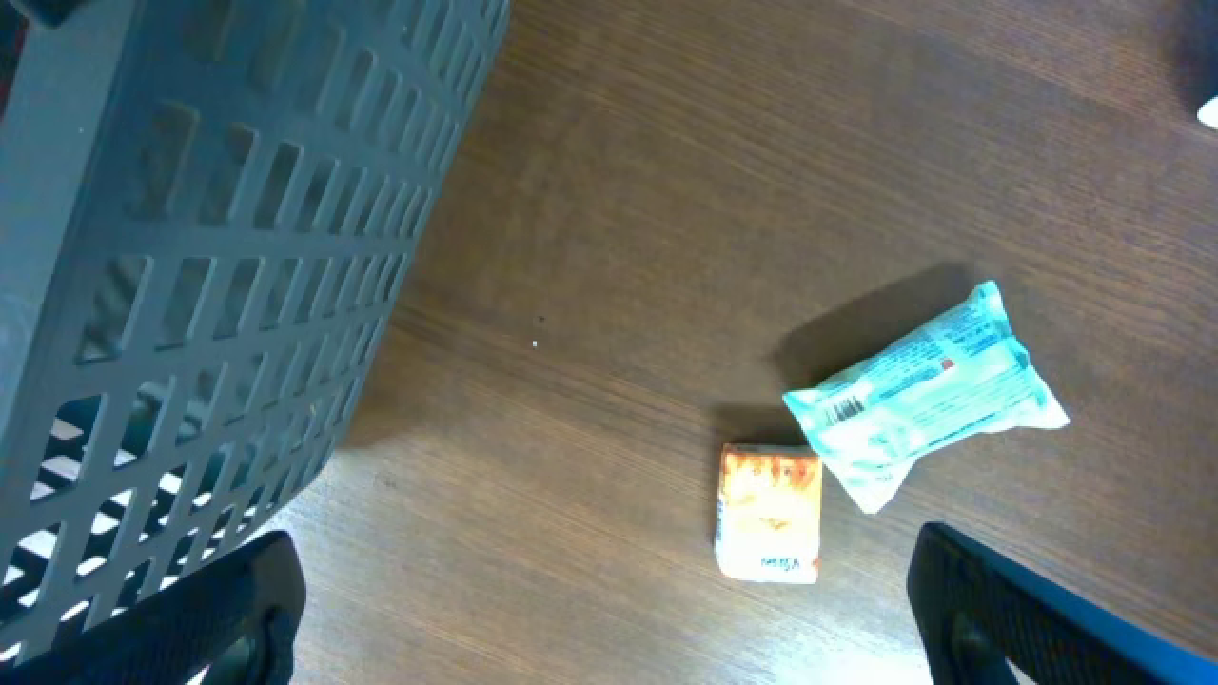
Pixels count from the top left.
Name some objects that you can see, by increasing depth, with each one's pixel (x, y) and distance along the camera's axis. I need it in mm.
gray plastic basket: [214, 214]; 158 mm
light blue tissue packet: [963, 373]; 315 mm
orange and white box: [767, 529]; 347 mm

